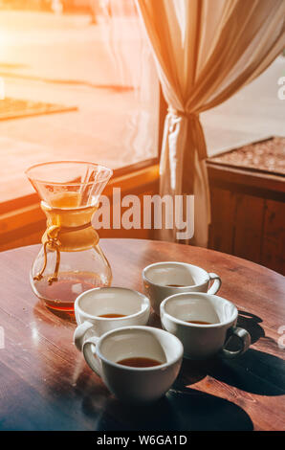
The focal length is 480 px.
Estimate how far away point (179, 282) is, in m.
1.005
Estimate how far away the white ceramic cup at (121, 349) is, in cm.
73.6
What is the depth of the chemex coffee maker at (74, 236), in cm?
99.7
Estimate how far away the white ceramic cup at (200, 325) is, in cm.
81.3
